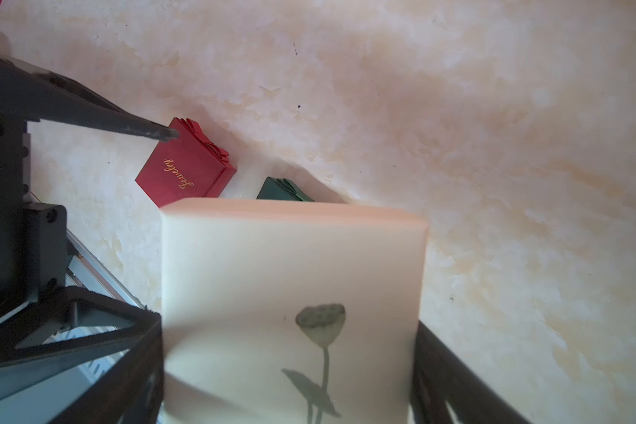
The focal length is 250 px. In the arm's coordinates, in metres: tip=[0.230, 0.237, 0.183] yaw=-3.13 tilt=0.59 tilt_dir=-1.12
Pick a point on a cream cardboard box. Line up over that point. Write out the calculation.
Cream cardboard box: pixel (291, 283)
Spot straight below the gripper: (285, 334)
Error right in the image ≈ 0.008 m
Error up in the image ≈ 0.025 m
Image right, in the arm's axes = (cos(yaw), sin(yaw)) = (cos(-3.13), sin(-3.13)) = (-1.000, -0.012)
Image up, in the arm's axes = (-sin(yaw), cos(yaw)) = (0.012, -1.000)
Move = error right · image right + error up · image up = 0.008 · (-1.000, -0.012) + 0.025 · (0.012, -1.000) = (-0.008, -0.025) m
Goal = tip + move = (0.230, 0.237) + (-0.008, -0.025) = (0.222, 0.212) m
Length of the move = √((-0.008)² + (-0.025)²) = 0.026 m
Lined up to begin with (within 0.02 m)? 0.026 ≥ 0.02, so no
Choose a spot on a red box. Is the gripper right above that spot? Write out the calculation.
Red box: pixel (188, 167)
Spot straight below the gripper: (285, 334)
Error right in the image ≈ -0.144 m
Error up in the image ≈ 0.083 m
Image right, in the arm's axes = (cos(yaw), sin(yaw)) = (cos(-3.13), sin(-3.13)) = (-1.000, -0.012)
Image up, in the arm's axes = (-sin(yaw), cos(yaw)) = (0.012, -1.000)
Move = error right · image right + error up · image up = -0.144 · (-1.000, -0.012) + 0.083 · (0.012, -1.000) = (0.145, -0.081) m
Goal = tip + move = (0.230, 0.237) + (0.145, -0.081) = (0.375, 0.156) m
Length of the move = √(0.145² + (-0.081)²) = 0.166 m
Lined up (within 0.02 m)? 0.166 ≥ 0.02, so no
